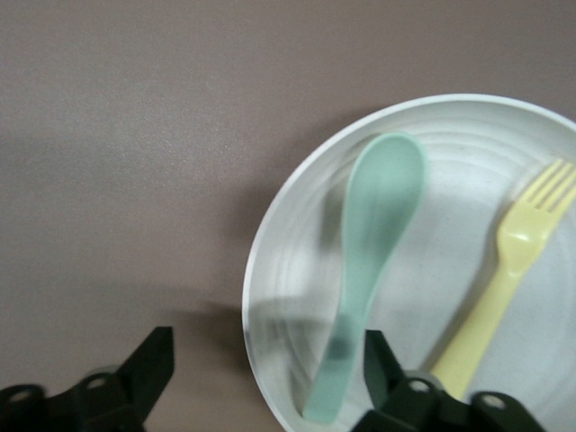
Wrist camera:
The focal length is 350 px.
Relative to the camera, point column 290, row 92 sits at a depth of one hundred seventy-six millimetres.
The range from the camera to point column 159, row 206 is one hundred eighty millimetres.
The z-distance from the camera to point column 358, row 89 is one hundred seventy-seven millimetres.
